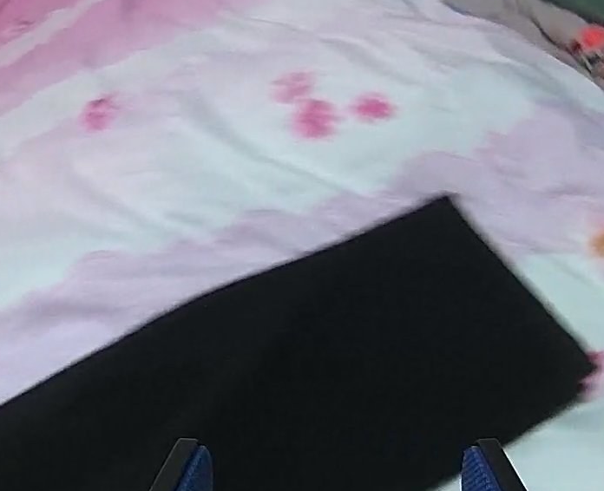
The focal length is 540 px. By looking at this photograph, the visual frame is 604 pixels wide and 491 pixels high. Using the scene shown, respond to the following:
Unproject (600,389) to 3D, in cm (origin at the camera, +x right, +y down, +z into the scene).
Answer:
(17.4, 8.0, 27.0)

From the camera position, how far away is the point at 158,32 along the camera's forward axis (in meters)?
0.675

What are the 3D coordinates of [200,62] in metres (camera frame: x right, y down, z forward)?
(-0.114, -0.206, 0.571)

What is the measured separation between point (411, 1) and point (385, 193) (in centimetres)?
31.8

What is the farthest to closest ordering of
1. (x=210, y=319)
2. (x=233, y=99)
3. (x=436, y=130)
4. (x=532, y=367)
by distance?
(x=233, y=99), (x=436, y=130), (x=210, y=319), (x=532, y=367)

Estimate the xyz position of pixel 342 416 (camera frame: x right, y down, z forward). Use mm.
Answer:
(23, 99, 300)

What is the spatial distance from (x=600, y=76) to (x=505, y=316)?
43.94 inches

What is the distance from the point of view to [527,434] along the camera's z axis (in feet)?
0.868

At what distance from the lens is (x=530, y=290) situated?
32.6 centimetres

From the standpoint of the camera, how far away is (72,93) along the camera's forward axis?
2.064ft

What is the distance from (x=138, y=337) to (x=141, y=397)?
0.155 ft

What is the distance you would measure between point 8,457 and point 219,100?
0.368m

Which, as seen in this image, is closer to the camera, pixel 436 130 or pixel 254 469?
pixel 254 469

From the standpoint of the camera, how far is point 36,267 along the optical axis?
43.3 cm

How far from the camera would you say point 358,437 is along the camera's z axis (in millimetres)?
289

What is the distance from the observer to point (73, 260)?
0.423m

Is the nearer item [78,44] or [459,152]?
[459,152]

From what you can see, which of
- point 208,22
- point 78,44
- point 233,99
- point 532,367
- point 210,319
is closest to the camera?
point 532,367

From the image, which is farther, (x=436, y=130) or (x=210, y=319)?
(x=436, y=130)

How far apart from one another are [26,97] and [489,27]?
0.602m

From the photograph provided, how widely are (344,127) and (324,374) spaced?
21.6cm

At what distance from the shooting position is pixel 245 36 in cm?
58.3

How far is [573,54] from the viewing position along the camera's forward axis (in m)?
1.196
